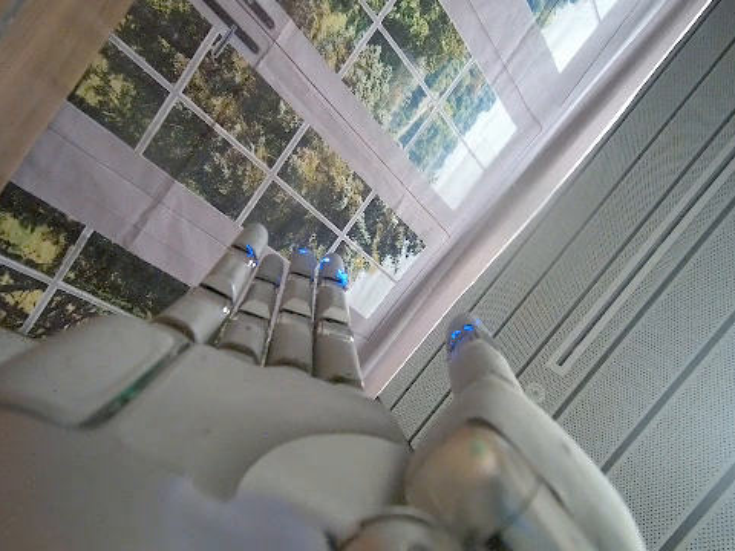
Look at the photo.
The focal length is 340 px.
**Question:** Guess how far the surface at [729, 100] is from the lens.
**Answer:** 146.6 centimetres

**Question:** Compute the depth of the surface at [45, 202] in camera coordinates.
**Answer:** 54.0 centimetres

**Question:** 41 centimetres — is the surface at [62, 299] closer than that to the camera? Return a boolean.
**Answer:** False

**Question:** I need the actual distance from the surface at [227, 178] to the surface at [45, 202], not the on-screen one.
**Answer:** 29.2 centimetres

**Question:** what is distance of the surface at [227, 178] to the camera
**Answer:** 63.9 centimetres

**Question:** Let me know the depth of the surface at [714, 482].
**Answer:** 94.4 centimetres

